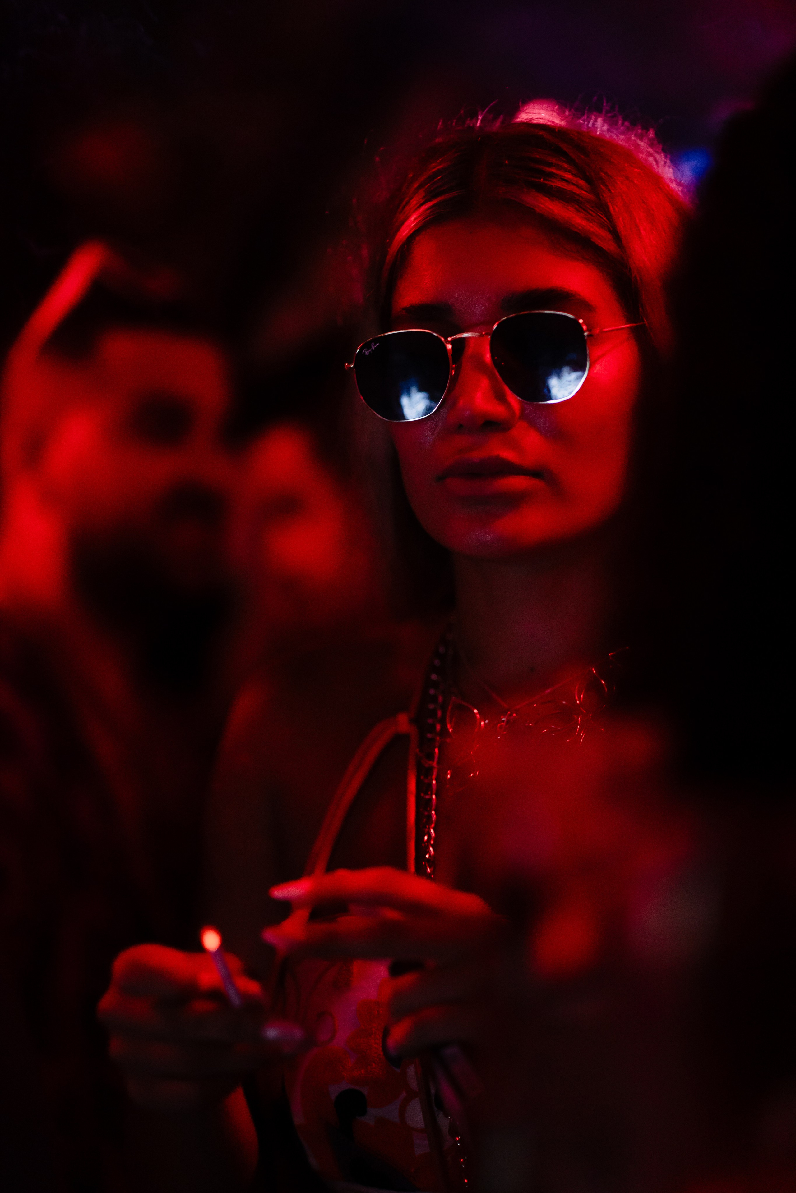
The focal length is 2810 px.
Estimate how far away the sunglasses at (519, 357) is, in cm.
145.6
